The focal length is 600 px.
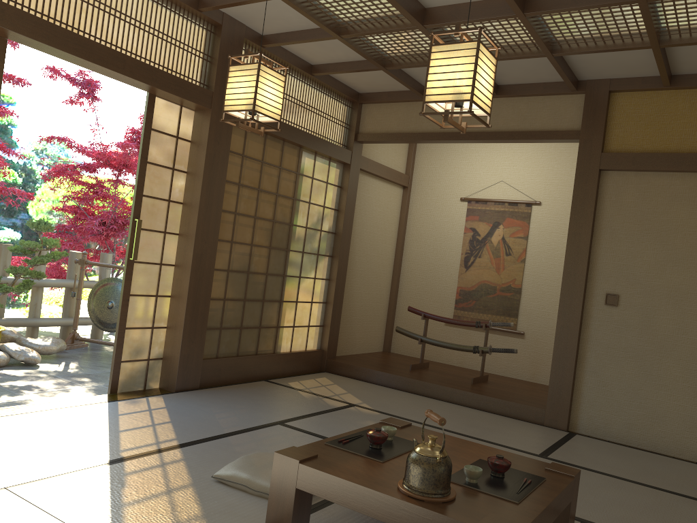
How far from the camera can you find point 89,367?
223 inches

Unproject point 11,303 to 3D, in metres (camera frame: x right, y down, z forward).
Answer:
(-5.44, 0.68, 9.75)

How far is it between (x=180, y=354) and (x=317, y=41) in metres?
2.72

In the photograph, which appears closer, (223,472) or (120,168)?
(223,472)

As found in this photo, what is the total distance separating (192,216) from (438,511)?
130 inches

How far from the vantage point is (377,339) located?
746 centimetres

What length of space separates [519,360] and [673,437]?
215cm

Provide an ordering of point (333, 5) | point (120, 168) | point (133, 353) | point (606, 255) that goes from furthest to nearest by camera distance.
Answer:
1. point (120, 168)
2. point (606, 255)
3. point (133, 353)
4. point (333, 5)

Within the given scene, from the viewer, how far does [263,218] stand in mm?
5491

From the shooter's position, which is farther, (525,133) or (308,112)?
(308,112)

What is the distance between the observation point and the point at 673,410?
4.73 metres

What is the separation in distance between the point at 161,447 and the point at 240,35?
128 inches

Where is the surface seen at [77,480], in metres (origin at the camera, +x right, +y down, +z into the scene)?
(-1.25, 1.01, 2.79)

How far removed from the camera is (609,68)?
4.87 meters

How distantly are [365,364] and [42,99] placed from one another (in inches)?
285

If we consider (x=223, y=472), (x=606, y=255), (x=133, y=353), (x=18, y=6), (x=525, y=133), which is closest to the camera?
(x=223, y=472)

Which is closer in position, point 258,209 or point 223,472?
point 223,472

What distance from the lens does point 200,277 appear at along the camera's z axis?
4805 mm

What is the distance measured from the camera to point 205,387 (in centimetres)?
501

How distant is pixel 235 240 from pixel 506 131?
2.67 m

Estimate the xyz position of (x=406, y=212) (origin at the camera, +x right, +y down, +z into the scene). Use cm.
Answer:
(73, -61, 760)

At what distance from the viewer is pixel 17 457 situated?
2968 mm

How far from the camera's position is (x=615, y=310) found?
5004 mm
